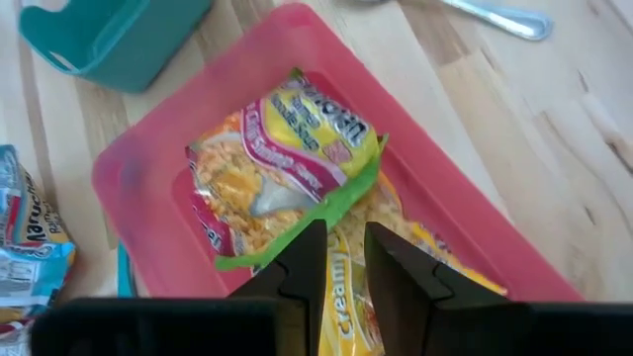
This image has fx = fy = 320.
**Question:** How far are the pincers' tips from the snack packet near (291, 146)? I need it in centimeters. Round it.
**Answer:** 10

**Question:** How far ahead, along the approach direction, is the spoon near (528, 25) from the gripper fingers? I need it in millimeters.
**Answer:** 170

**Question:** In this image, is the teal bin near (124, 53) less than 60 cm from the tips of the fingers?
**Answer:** yes

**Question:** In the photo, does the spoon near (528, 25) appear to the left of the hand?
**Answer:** no

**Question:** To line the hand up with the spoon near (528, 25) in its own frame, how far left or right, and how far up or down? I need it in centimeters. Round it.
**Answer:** right 15, up 8

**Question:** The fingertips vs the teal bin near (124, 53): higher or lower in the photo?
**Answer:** lower

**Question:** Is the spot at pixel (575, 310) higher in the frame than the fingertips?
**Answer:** no

